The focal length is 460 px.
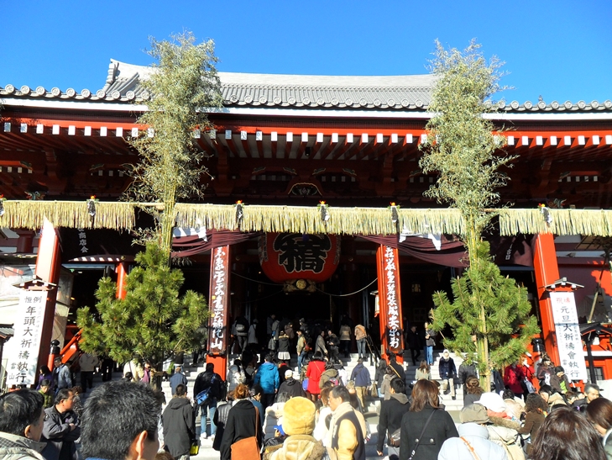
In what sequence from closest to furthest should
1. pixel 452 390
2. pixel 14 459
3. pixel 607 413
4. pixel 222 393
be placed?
1. pixel 14 459
2. pixel 607 413
3. pixel 222 393
4. pixel 452 390

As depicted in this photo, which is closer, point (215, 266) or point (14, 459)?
point (14, 459)

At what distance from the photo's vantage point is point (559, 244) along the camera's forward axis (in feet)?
47.6

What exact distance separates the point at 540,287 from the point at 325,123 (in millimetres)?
6505

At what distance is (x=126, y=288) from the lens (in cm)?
697

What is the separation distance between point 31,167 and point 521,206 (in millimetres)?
12187

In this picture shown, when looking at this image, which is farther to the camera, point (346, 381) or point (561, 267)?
point (561, 267)

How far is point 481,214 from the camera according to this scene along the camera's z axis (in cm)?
855

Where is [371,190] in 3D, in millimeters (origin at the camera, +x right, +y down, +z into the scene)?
(1717, -1035, 12069)

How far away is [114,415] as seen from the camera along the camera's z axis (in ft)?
6.75

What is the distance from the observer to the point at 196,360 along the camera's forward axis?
12339 mm

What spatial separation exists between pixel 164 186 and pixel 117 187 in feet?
13.5

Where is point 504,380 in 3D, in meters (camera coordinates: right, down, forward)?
(4.37, 3.30, 10.11)

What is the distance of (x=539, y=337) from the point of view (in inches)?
477

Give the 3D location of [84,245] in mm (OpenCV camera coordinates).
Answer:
(-5268, 359, 10942)

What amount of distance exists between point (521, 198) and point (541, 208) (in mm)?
2070

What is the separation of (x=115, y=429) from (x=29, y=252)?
14.7 metres

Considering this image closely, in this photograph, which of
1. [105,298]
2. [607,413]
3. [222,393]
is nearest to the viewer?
[607,413]

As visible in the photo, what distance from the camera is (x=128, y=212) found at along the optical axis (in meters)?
9.49

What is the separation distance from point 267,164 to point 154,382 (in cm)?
619

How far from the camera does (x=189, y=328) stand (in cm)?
699

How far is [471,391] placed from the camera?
232 inches

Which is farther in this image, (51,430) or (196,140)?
(196,140)
